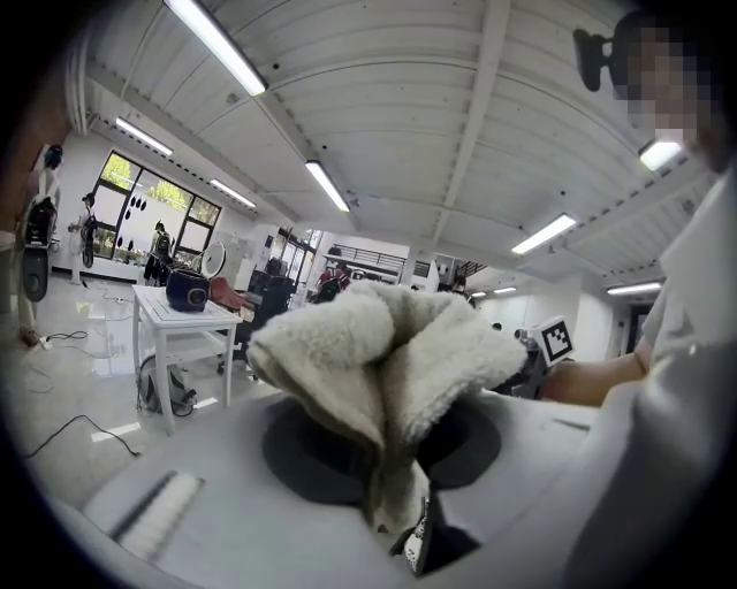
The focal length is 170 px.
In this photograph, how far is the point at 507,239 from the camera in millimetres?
2735

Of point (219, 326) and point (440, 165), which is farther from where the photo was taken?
point (440, 165)

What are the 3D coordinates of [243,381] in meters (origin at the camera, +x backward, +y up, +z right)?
(-1.419, -0.919, -1.315)

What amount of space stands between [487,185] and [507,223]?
3.125 ft

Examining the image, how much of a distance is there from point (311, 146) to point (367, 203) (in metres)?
1.467

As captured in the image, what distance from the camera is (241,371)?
156.0 cm

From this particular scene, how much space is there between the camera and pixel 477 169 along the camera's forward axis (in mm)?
1564

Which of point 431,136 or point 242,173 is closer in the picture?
point 431,136

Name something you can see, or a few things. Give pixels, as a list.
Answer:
- cloth (380, 357)

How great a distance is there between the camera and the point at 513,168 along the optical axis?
1315mm

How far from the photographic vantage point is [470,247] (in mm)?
3637

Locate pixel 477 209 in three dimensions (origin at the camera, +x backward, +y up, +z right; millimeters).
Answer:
(-2299, 1268, 1621)

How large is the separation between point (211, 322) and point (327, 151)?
2.366 metres

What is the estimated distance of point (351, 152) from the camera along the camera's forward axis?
6.117 ft

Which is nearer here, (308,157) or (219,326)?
(219,326)

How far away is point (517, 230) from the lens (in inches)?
90.70

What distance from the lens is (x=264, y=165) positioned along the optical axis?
7.637 feet

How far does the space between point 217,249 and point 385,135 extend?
194.1 cm
